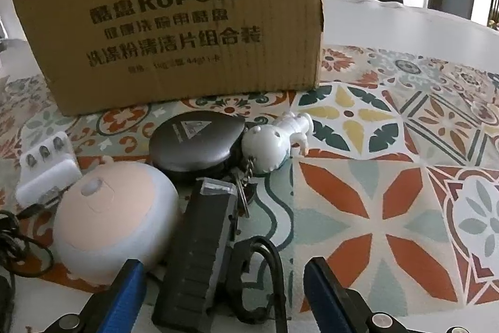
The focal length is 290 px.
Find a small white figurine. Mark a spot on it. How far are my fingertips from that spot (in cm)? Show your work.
Where the fingertips would meet: at (226, 267), depth ≈ 12.9 cm
Small white figurine: at (265, 145), depth ≈ 15.3 cm
Forward = object depth - fingertip depth = 15.3 - 12.9 = 2.4 cm
Right of the fingertips ≈ 2.1 cm
Down from the fingertips ≈ -5.9 cm
Straight-line distance = √(forward² + right² + down²) = √(2.4² + 2.1² + (-5.9)²) = 6.7 cm
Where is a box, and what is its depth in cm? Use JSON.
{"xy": [205, 0], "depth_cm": 16.6}
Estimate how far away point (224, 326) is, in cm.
11.7
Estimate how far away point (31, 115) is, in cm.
27.3
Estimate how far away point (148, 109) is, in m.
0.234
